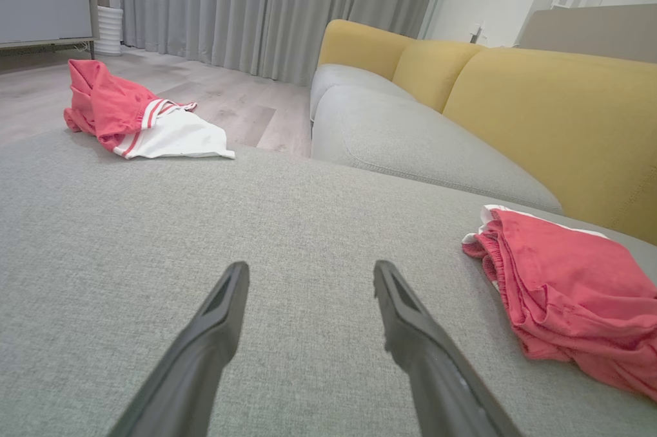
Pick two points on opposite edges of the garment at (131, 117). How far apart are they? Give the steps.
True size ≈ 17.0 cm
Endpoints: (72, 92), (216, 154)
Apparent size = √((216 − 72)² + (154 − 92)²) = 157 px
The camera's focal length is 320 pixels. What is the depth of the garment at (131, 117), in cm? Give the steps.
Distance = focal length × true size / apparent size = 320 × 17.0 / 157 = 34.6 cm
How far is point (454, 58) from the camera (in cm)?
156.7
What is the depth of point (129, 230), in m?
0.24
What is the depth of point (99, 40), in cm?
248.5
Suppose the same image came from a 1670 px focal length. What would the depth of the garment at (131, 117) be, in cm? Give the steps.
Distance = focal length × true size / apparent size = 1670 × 17.0 / 157 = 180.8 cm
